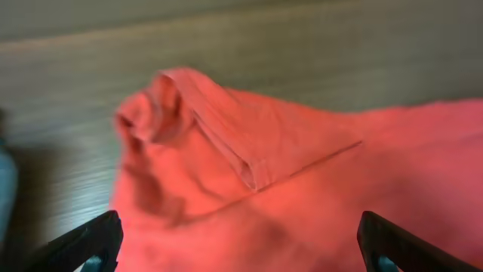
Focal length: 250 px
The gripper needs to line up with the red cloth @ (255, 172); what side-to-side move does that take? Right by 1.3 cm
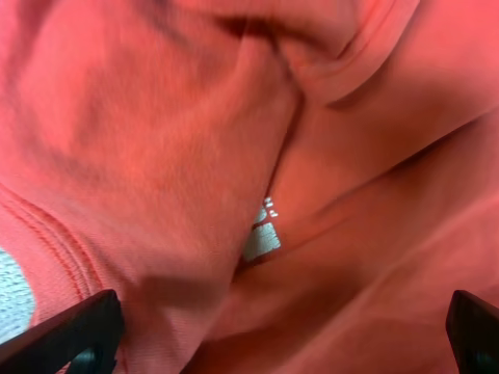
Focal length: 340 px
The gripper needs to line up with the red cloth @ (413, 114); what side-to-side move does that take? Right by 5.0 cm
